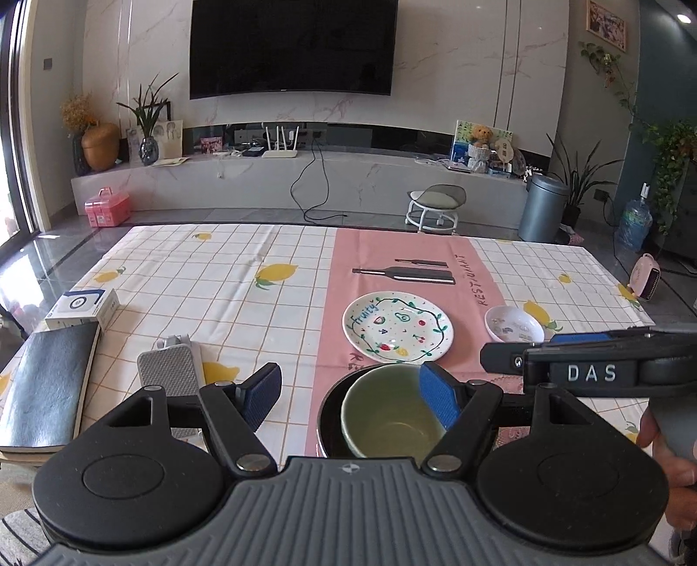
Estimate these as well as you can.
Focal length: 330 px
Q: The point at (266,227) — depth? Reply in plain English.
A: That's 0.69 m.
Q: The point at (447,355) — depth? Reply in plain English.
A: That's 0.40 m.
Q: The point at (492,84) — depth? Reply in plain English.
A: That's 1.61 m.
